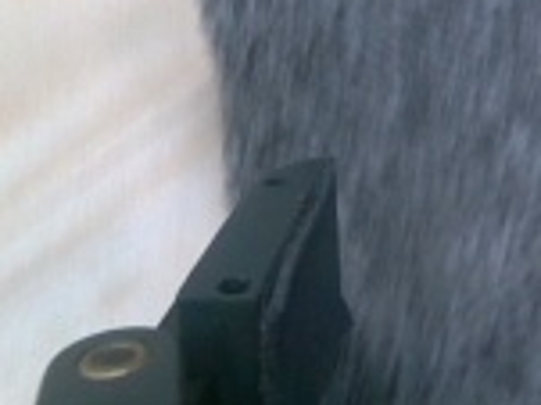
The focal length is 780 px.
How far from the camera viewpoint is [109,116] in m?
0.16

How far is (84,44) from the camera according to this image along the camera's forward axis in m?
0.17

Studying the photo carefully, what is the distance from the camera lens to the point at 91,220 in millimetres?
154

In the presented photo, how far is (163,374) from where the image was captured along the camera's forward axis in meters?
0.07

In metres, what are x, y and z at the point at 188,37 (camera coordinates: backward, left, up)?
(-0.169, 0.016, 0.035)

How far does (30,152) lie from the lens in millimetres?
160

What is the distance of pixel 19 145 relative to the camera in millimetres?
160

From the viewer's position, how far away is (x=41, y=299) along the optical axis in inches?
5.85

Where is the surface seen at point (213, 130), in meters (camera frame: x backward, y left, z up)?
(-0.161, 0.011, 0.014)

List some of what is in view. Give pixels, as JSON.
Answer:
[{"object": "grey cloth", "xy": [474, 137]}]

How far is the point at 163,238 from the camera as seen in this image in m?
0.15
